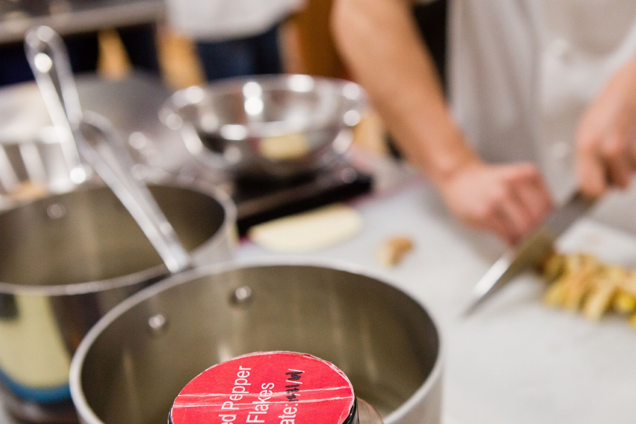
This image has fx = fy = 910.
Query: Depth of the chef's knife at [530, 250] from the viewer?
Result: 75 centimeters
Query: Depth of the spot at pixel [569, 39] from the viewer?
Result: 93 centimeters
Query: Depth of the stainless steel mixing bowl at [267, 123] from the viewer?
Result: 99 centimeters
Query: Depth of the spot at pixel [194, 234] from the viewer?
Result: 66 centimeters
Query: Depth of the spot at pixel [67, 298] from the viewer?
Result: 52 centimeters
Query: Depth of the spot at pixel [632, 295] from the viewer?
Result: 70 centimeters
